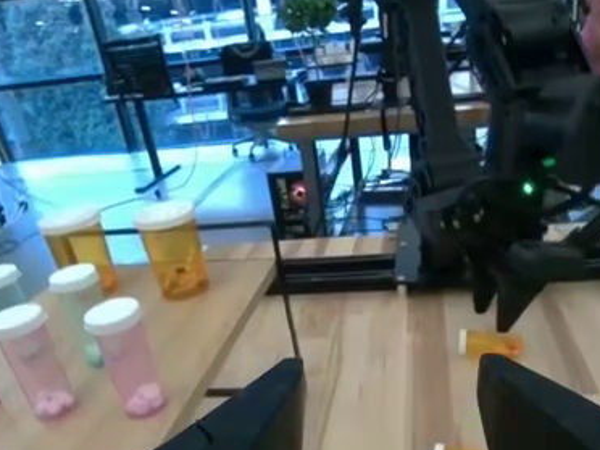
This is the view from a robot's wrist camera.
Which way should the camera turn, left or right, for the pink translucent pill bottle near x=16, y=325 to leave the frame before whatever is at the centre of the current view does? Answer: right
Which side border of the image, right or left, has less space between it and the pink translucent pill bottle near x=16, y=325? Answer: left
